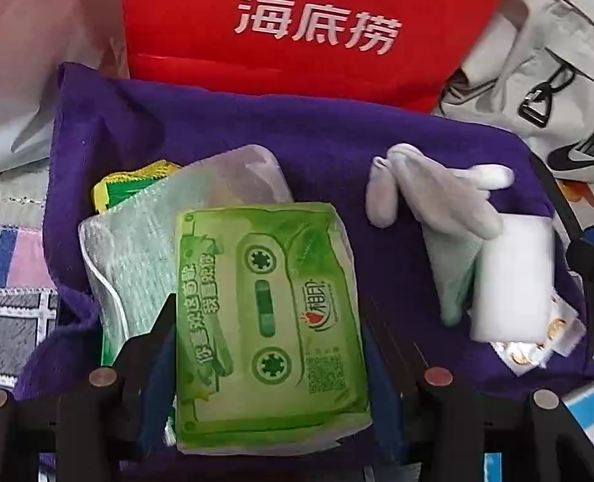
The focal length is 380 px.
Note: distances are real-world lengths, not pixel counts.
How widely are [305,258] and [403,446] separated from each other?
6.3 centimetres

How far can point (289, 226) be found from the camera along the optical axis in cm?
11.9

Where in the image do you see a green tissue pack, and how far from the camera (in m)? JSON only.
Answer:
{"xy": [270, 322], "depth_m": 0.103}

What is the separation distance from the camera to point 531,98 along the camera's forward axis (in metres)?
0.260

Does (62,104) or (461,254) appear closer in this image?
(62,104)

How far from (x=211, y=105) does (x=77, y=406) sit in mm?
196

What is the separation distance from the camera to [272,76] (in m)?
0.224

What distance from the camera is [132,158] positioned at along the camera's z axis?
0.209 meters

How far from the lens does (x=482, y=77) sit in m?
0.263

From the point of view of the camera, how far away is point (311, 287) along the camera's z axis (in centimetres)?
11.1

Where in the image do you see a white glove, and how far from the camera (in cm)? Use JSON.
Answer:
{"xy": [437, 186], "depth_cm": 22.1}

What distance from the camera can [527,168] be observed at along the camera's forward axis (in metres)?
0.276

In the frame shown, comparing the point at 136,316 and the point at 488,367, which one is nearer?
the point at 136,316

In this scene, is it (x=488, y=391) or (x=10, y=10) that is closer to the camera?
(x=10, y=10)

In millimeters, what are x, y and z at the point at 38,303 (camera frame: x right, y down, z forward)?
(-138, 37, 170)

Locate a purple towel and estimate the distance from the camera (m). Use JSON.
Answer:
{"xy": [275, 129], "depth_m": 0.241}

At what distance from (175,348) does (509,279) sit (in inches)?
7.76

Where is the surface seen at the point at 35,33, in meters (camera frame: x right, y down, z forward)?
(-0.133, -0.104, 0.139)

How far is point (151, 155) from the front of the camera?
220mm

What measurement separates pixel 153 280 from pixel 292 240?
0.076 m

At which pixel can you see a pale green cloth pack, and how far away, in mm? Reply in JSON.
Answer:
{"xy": [138, 235], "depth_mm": 163}

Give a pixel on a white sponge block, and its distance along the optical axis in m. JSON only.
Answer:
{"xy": [514, 279], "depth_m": 0.207}
